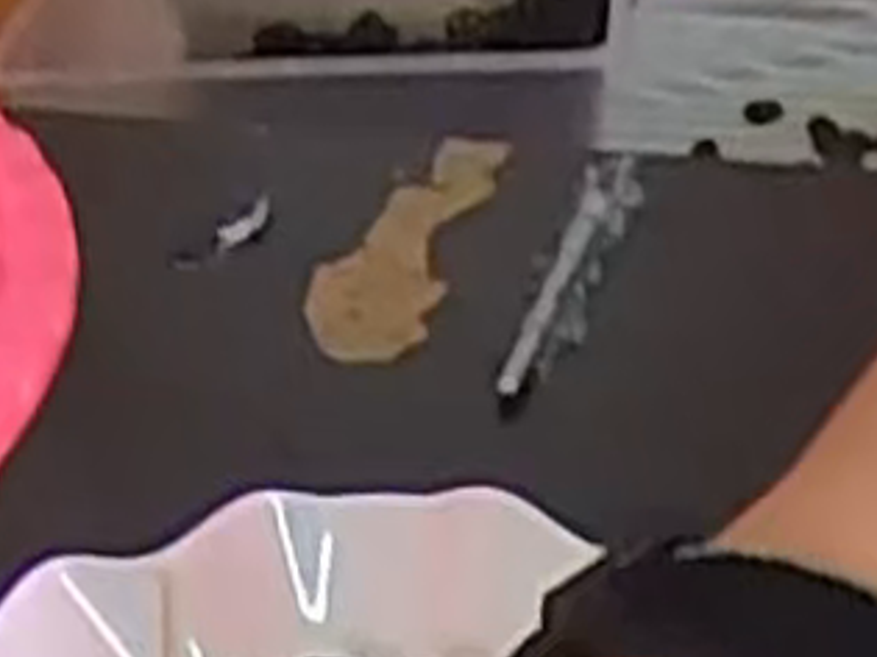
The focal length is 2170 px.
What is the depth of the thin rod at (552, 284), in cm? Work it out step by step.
Endpoints: (615, 160), (503, 416)
True size ≈ 7.7 cm
Size in pixels = √((615 - 503)² + (416 - 160)²) = 279 px
Depth = focal length · true size / size in pixels = 2170 · 7.7 / 279 = 59.9 cm
